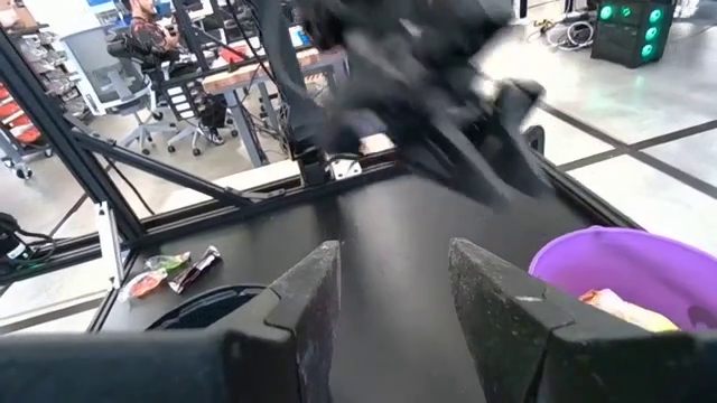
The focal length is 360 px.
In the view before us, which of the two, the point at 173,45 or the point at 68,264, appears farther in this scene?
the point at 173,45

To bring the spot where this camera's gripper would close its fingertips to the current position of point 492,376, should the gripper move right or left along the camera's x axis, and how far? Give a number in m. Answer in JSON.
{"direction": "right", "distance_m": 0.019}

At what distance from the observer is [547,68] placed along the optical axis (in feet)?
10.382

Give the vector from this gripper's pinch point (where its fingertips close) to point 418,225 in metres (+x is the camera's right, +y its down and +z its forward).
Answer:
(0.084, 0.021, 0.450)

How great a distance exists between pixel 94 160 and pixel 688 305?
778mm

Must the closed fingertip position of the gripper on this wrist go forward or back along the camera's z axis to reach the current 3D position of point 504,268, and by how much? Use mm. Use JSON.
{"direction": "back", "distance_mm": 25}

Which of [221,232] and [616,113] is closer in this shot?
[221,232]

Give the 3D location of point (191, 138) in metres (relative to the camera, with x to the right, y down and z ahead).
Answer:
(-1.610, -0.594, 3.524)

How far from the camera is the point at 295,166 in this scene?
31.45 inches

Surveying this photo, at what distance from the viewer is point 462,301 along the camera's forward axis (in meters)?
0.094

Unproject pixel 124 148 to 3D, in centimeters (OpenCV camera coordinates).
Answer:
(-38.6, -8.5, 60.1)

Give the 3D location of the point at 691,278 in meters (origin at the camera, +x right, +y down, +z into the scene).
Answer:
(0.274, 0.064, 0.295)

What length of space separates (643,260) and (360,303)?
0.298m

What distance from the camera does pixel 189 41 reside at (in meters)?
1.956

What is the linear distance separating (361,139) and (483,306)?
0.543 ft

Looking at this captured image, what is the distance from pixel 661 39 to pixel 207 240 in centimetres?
355.2

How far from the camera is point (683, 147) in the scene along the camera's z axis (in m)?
1.878

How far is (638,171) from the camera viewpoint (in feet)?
5.899

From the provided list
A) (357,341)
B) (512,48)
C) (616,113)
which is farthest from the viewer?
(512,48)

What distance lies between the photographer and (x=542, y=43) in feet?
12.141

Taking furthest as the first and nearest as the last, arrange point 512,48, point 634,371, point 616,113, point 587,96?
point 512,48, point 587,96, point 616,113, point 634,371

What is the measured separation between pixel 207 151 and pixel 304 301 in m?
3.371

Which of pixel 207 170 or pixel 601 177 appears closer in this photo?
pixel 601 177

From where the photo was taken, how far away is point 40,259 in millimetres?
699

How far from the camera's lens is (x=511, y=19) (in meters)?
0.235

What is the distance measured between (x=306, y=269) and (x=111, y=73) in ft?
13.397

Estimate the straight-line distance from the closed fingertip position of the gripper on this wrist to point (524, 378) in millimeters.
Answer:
49
